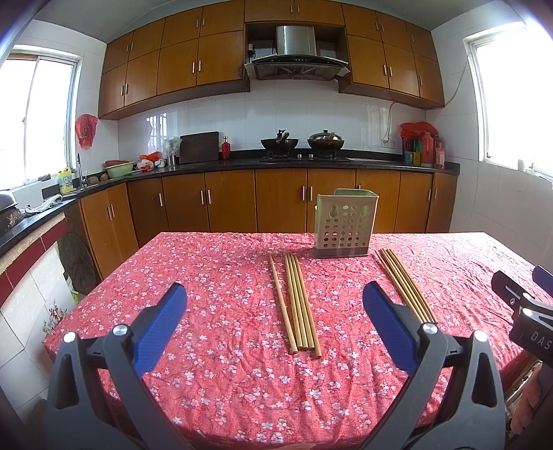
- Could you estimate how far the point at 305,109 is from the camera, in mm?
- In camera coordinates, the point at 305,109 has a depth of 1824 mm.
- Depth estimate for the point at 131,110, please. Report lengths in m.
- Relative to the camera, the point at 131,110 sits at a depth of 1.587 m.
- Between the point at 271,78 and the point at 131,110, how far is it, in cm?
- The estimated distance from the point at 271,78 to the point at 131,110 is 147.9 cm.
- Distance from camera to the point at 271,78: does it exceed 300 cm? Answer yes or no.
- no
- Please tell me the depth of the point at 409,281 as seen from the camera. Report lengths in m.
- Measured from the camera, the point at 409,281 is 0.342 m away.
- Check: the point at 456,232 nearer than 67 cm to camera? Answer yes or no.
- no
